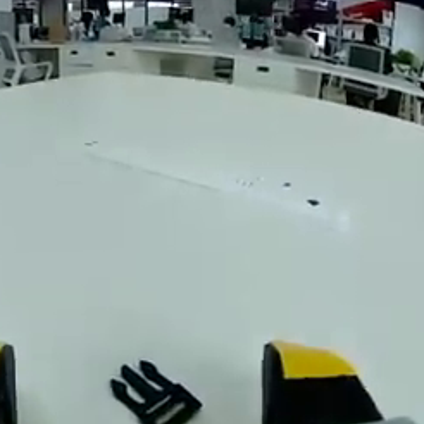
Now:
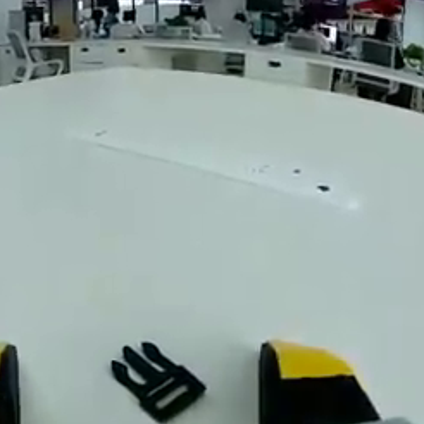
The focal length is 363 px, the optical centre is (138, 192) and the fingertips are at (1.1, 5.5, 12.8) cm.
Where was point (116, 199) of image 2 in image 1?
[109, 213]
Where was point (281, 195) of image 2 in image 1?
[274, 209]
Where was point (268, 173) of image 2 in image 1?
[258, 186]
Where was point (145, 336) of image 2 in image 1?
[142, 356]
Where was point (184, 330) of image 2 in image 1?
[181, 348]
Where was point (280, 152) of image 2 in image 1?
[271, 164]
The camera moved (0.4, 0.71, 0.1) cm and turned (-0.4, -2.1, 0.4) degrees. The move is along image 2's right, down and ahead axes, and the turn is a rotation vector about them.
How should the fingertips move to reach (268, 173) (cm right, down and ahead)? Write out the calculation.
Match in image 1: (258, 186)
Lens distortion: small
Without the rotation = (258, 186) rotated by (0.4, 2.1, -0.4) degrees = (273, 182)
Shift in y = 182 - 173 = 9 px, too small to triangulate
Depth by eye ≈ 28.1 cm
Right of the camera ≈ 10.5 cm
Down from the camera ≈ -1.5 cm
From the fingertips = (right, down, depth) - fingertips = (10.5, -1.5, 28.1) - (1.1, 5.5, 12.8) = (9.4, -7.0, 15.3) cm
Between the fingers? no
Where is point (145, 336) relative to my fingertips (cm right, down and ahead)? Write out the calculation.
Match in image 1: (142, 356)
Lens distortion: too large to triangulate
Depth by eye ≈ 13.4 cm
Right of the camera ≈ 0.3 cm
Down from the camera ≈ 5.7 cm
From the fingertips = (right, down, depth) - fingertips = (0.3, 5.7, 13.4) - (1.1, 5.5, 12.8) = (-0.8, 0.2, 0.6) cm
Between the fingers? maybe
